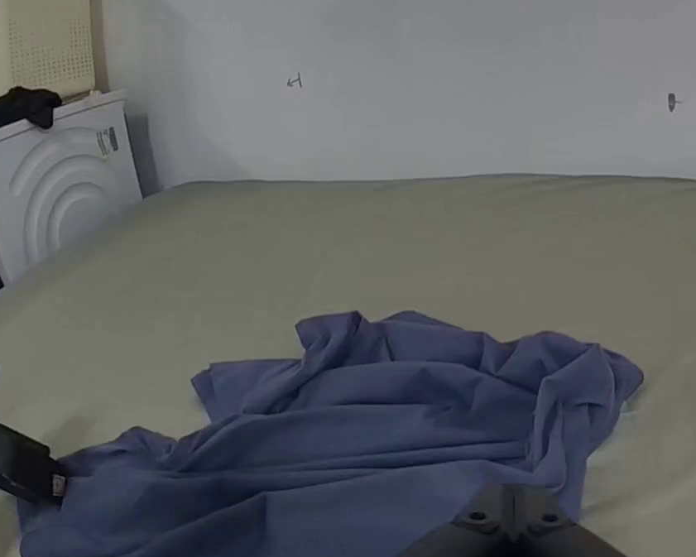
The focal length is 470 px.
Q: how far the surface at <328, 429> from the surface at <644, 512>
Answer in a sentence.
A: In the real scene, the surface at <328, 429> and the surface at <644, 512> are separated by 23.8 cm, point to point.
Q: Depth of the surface at <446, 25> from the viewer? Answer in a sentence.
A: The surface at <446, 25> is at a depth of 101.7 cm.
Q: Can you tell me which is farther away, the surface at <644, 512> or the surface at <177, 366>? Answer in a sentence.
A: From the camera's viewpoint, the farther of the surface at <644, 512> and the surface at <177, 366> is the surface at <177, 366>.
Q: Give me the direct distance from the surface at <563, 122> to the surface at <165, 386>. Answer in a sentence.
A: The vector from the surface at <563, 122> to the surface at <165, 386> has a length of 98.3 cm.
Q: Okay, the surface at <328, 429> versus the surface at <627, 7>: which one's closer to the camera? Answer in a sentence.
A: Looking at the surface at <328, 429> and the surface at <627, 7>, the camera sits closer to the surface at <328, 429>.
Q: Can you tell if the surface at <165, 386> is more than 79 cm away from the camera? (yes/no)
A: No.
Q: What is the distance between the surface at <446, 25> and the surface at <177, 366>, measured point to point? Answer in a sentence.
A: The distance from the surface at <446, 25> to the surface at <177, 366> is 94.8 cm.
